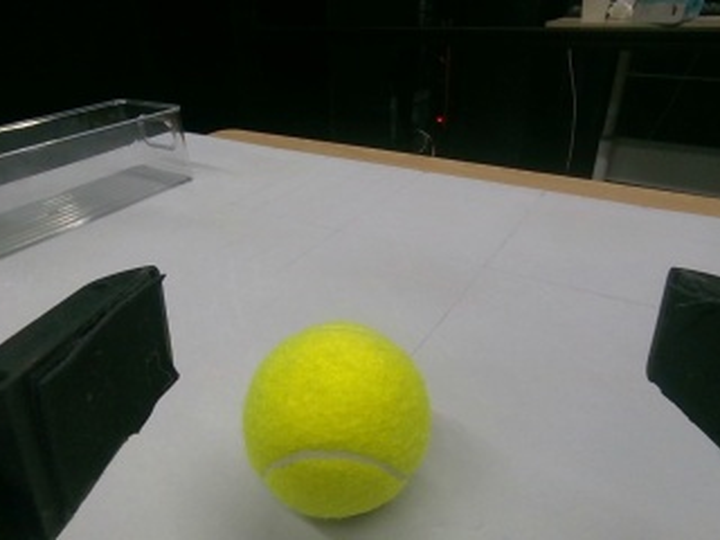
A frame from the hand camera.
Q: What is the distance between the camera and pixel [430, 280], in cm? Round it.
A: I'd say 31 cm.
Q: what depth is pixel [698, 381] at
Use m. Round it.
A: 0.08 m or so.
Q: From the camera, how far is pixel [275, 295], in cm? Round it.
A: Estimated at 31 cm.
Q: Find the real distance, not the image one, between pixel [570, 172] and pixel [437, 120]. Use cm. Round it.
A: Around 58 cm.
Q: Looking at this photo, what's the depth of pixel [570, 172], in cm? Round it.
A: 154 cm or so.
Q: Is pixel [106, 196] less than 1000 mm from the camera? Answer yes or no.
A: Yes
